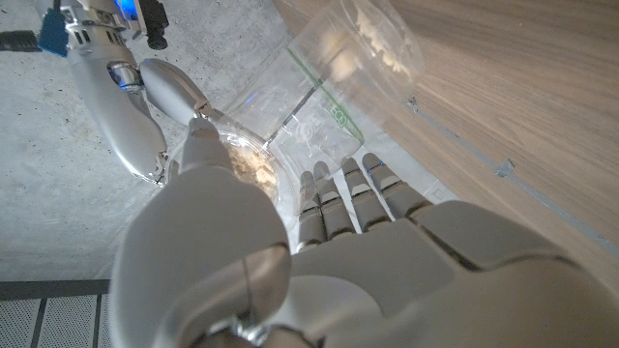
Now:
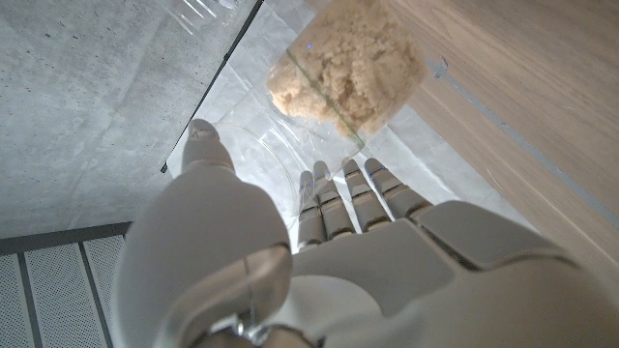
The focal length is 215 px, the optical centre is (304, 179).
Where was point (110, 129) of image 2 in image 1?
[161, 187]
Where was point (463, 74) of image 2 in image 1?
[537, 178]
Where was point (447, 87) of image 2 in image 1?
[512, 186]
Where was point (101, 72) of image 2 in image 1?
[168, 141]
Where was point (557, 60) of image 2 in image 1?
out of view
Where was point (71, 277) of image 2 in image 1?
[78, 335]
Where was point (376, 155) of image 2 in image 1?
hidden
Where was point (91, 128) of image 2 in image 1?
[145, 185]
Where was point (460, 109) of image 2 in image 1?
[530, 211]
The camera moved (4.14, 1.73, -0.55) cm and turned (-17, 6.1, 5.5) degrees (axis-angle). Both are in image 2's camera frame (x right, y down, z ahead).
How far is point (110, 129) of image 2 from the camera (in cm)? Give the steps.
In image 1: (161, 187)
Lens distortion: small
Corrected for the turn = (161, 187) rotated by (17, -6.1, -5.5) degrees = (119, 137)
Parallax in x = 119 − 110 = 9 px, too small to triangulate
Depth by eye ≈ 91.5 cm
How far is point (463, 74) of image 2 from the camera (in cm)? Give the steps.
In image 1: (537, 178)
Lens distortion: small, but non-square pixels can throw off triangulation
Depth by eye ≈ 27.2 cm
